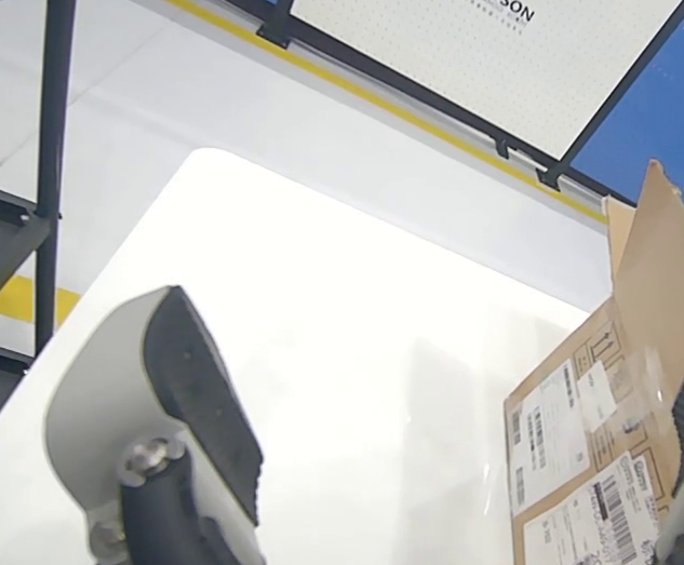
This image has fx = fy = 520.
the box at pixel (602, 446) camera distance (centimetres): 32.0
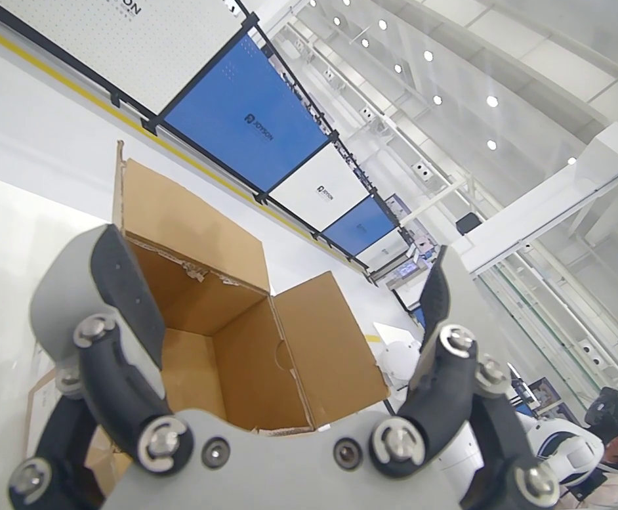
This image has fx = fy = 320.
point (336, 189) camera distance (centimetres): 401.4
